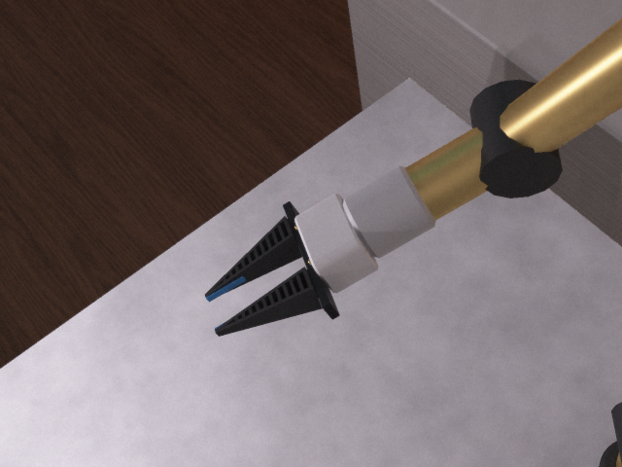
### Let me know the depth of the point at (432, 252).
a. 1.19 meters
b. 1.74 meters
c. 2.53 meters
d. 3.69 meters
a. 1.19 meters

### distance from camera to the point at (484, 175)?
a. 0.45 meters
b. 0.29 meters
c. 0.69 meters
c. 0.69 meters

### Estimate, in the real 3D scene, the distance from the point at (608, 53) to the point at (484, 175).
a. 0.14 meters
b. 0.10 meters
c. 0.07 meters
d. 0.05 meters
a. 0.14 meters

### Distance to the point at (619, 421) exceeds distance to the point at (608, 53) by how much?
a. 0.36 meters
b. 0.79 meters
a. 0.36 meters

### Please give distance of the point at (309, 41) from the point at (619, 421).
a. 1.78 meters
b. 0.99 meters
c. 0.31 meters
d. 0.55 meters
a. 1.78 meters

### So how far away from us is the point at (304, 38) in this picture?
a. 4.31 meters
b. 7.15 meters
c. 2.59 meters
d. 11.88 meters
c. 2.59 meters

